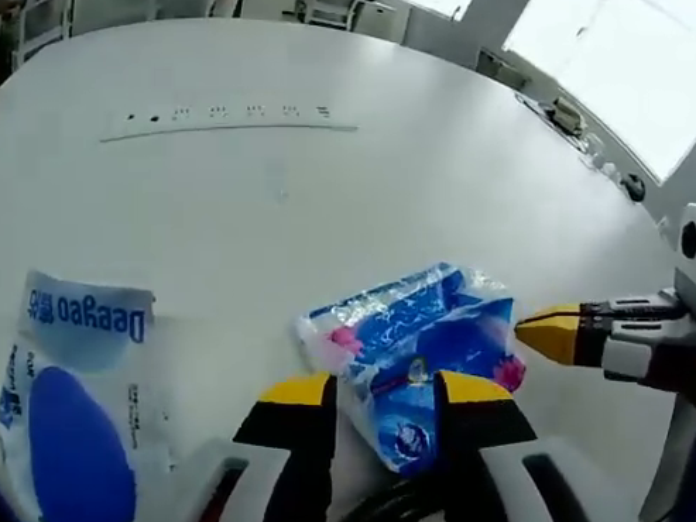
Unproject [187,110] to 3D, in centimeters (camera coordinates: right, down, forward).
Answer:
(-17.7, -15.4, 25.4)

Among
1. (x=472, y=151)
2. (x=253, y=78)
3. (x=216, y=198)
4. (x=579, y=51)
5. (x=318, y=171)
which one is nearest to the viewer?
(x=216, y=198)

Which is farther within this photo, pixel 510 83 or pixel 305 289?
pixel 510 83

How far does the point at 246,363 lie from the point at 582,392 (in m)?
0.269

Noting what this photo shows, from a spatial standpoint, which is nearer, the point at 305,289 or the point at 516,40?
the point at 305,289

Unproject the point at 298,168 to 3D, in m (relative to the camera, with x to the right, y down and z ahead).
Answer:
(-0.044, -0.079, 0.247)

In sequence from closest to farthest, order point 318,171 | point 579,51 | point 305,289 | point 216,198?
point 305,289
point 216,198
point 318,171
point 579,51

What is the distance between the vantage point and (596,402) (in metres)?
0.180

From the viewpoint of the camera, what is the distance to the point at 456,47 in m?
2.199

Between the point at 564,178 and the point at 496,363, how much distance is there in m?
0.559

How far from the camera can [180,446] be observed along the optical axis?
10.7 cm

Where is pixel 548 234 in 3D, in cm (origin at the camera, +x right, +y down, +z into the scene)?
(25.6, -3.1, 31.9)

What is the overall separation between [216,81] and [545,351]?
0.444 meters

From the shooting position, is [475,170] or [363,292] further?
[475,170]

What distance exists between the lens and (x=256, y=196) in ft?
0.704

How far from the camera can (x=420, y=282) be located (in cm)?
19.0

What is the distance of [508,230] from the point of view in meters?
0.291

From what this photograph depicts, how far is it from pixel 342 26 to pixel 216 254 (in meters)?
3.171

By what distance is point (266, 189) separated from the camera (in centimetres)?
22.1

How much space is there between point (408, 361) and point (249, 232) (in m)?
0.130

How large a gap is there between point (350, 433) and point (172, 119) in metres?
0.310

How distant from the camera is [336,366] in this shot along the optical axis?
14.6 cm

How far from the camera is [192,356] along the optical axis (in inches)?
5.39
